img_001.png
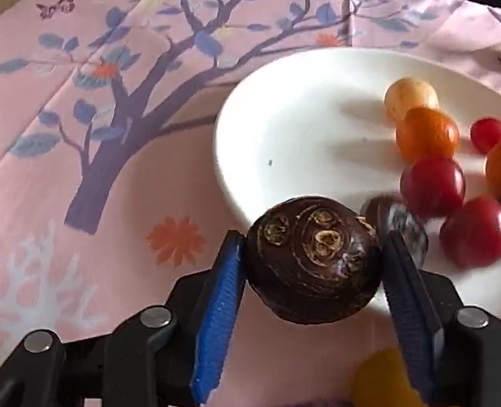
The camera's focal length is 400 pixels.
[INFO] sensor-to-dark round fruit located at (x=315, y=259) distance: 109 mm.
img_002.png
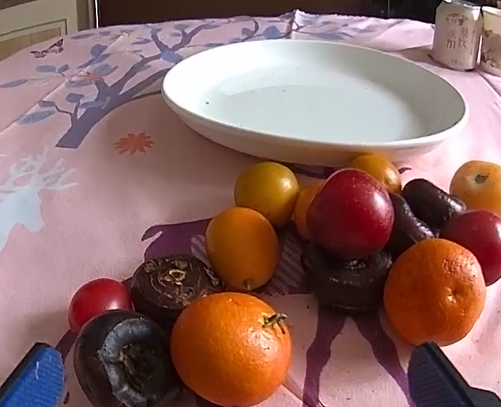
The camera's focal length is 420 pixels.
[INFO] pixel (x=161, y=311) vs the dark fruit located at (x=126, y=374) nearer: The dark fruit located at (x=126, y=374).
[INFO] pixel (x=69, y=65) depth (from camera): 512 mm.
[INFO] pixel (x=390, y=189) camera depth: 225 mm.
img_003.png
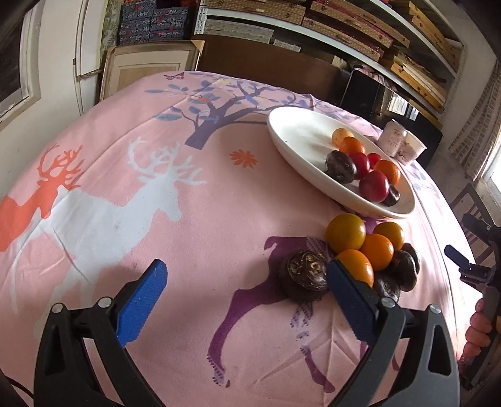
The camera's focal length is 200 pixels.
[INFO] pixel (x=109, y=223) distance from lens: 126 mm.
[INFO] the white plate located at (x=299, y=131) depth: 299 mm.
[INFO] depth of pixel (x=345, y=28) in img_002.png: 603 mm.
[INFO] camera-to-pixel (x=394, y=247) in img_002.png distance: 192 mm.
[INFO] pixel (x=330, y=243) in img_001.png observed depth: 111 mm.
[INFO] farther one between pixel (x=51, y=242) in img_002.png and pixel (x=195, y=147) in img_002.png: Pixel (x=195, y=147) in img_002.png.
